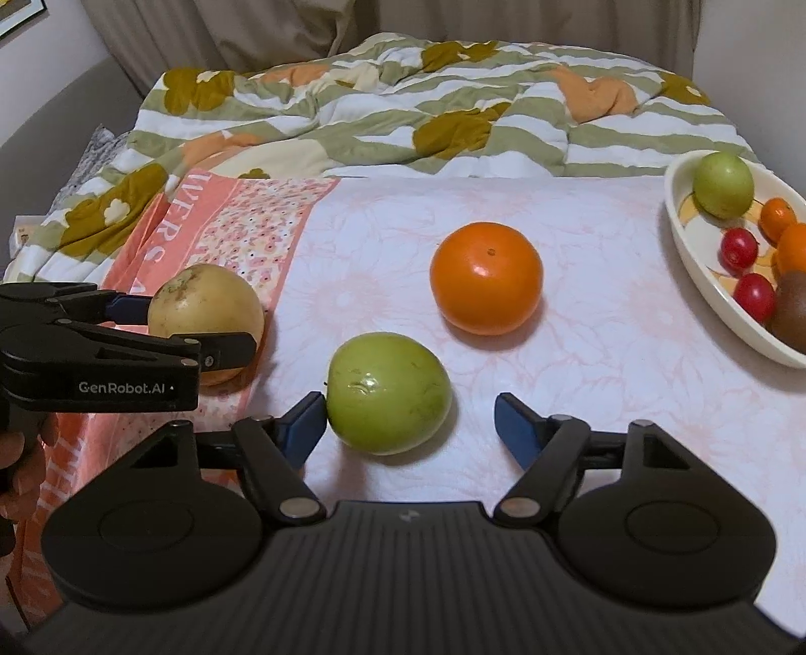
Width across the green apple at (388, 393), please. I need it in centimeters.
5.4cm
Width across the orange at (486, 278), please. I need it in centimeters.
5.6cm
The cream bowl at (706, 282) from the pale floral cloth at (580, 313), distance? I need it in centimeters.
7.9cm
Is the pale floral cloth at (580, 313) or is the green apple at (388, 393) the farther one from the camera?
the pale floral cloth
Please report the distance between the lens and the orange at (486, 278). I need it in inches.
6.7in
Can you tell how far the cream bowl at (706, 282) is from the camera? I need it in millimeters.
160mm
